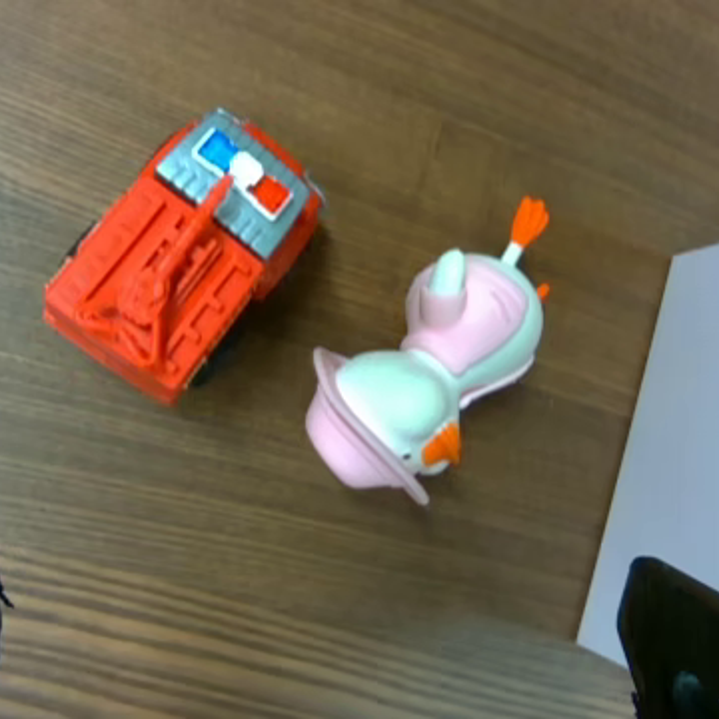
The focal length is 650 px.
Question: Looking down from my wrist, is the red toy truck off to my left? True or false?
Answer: True

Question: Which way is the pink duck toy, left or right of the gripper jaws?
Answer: Right

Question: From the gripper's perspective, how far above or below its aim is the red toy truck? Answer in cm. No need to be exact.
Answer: Up by 2 cm

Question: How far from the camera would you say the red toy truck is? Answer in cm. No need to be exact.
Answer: About 18 cm

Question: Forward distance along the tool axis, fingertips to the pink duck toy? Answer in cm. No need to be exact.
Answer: About 12 cm

